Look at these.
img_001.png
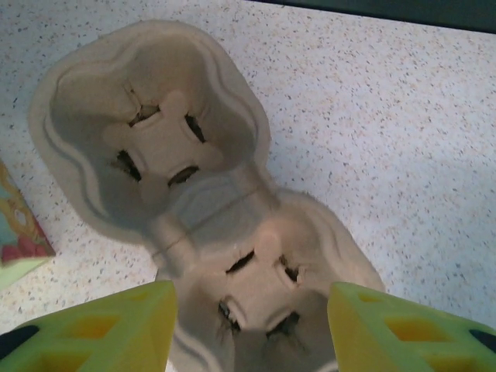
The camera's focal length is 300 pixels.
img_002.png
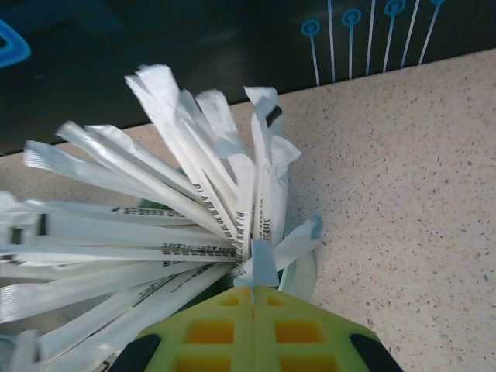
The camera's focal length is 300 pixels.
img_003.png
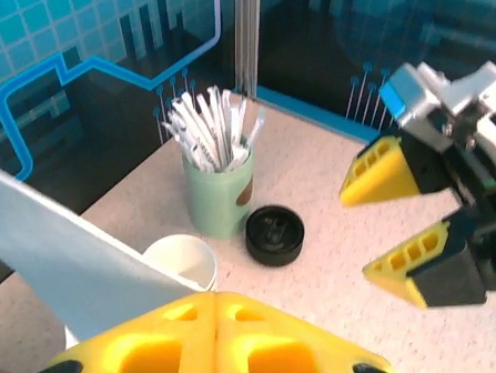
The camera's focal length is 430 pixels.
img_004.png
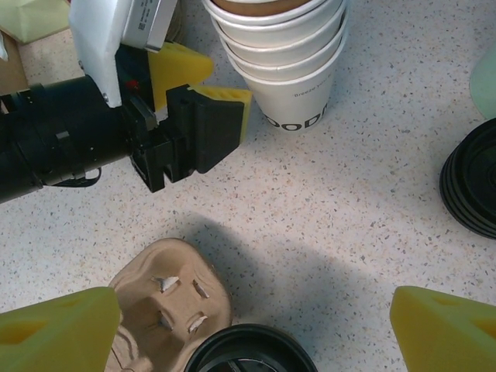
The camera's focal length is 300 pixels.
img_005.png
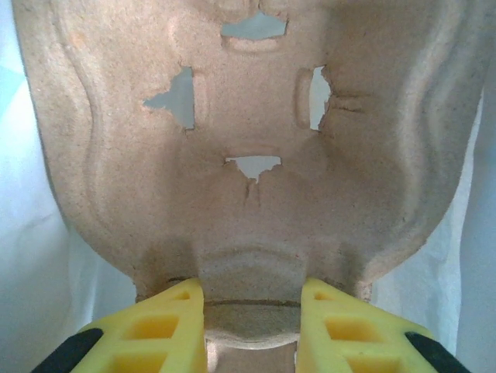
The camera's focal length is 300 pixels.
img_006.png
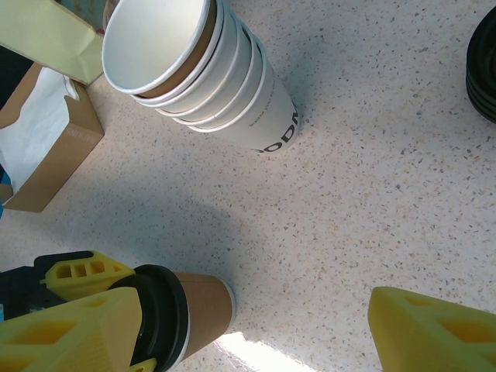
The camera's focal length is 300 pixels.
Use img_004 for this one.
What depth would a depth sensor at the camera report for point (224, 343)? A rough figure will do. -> 7 inches
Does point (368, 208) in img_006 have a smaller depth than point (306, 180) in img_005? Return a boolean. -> false
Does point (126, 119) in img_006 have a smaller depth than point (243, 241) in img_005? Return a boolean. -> false
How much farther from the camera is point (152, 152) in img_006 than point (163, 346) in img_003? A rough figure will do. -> 14 inches
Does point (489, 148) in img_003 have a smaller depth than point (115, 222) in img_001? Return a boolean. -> false
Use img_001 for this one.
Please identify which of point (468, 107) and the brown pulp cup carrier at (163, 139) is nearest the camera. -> the brown pulp cup carrier at (163, 139)
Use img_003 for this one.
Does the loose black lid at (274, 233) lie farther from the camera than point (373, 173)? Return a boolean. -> true
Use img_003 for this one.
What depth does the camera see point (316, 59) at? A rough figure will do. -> 36 inches
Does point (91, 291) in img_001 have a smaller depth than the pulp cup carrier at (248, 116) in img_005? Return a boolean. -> false
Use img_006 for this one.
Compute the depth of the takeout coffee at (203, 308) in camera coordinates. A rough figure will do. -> 10 inches
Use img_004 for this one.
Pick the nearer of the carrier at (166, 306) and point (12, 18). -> the carrier at (166, 306)
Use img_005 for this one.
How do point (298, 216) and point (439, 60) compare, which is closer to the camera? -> point (439, 60)
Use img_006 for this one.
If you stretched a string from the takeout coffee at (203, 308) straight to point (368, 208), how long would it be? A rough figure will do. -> 7 inches
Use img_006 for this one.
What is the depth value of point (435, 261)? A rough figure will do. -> 9 inches
